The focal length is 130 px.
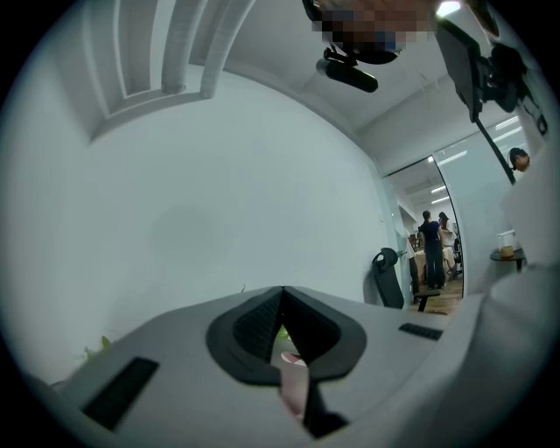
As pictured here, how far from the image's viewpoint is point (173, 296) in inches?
11.91

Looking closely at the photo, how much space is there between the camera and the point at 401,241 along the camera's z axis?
1451 mm

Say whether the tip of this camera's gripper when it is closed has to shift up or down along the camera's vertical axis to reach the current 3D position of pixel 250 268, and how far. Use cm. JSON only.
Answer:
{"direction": "down", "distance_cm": 10.5}

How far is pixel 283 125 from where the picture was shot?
2.462 feet

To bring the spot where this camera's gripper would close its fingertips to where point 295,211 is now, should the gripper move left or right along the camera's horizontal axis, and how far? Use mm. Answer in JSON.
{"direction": "right", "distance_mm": 70}

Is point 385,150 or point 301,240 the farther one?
point 385,150

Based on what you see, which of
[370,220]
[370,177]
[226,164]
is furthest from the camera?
[370,177]

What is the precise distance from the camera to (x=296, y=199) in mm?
646

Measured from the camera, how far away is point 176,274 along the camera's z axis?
324 mm

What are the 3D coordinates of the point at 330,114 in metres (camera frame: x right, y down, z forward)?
(0.743, -1.595, 1.508)

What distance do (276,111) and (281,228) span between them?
0.84 meters

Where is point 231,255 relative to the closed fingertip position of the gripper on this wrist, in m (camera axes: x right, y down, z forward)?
(-0.170, 0.055, 0.319)

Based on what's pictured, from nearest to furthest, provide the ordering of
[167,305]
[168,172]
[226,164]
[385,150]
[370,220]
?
[167,305], [168,172], [226,164], [370,220], [385,150]

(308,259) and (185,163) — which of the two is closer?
(185,163)

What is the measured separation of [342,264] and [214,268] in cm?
69.2

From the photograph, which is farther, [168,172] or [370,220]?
[370,220]

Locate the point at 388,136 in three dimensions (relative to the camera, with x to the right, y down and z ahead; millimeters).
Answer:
(1752, -1407, 1497)

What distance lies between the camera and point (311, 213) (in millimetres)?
682

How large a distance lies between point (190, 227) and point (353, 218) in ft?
3.31

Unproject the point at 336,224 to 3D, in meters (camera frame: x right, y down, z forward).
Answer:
(0.358, 0.002, 0.783)

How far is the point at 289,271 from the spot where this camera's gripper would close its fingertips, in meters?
0.45

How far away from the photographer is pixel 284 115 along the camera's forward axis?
796 millimetres

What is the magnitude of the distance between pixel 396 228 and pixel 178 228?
2.28m

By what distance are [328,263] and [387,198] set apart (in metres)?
1.74

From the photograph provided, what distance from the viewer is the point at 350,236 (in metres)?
0.84

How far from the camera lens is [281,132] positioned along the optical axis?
2.362 feet

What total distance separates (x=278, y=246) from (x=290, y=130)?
2.494 ft
